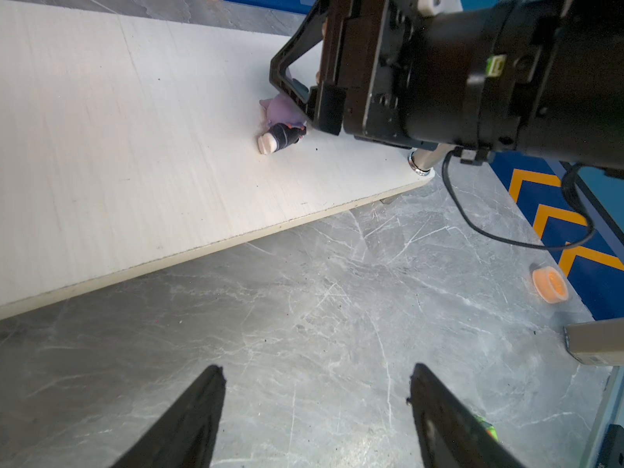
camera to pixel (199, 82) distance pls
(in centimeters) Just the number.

21.8

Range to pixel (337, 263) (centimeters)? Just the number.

28.0

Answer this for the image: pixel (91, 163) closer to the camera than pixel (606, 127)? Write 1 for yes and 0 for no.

0

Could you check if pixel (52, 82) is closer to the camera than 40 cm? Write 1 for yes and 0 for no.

1

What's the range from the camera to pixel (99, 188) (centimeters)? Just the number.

15.8

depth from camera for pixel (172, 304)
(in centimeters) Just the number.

20.7

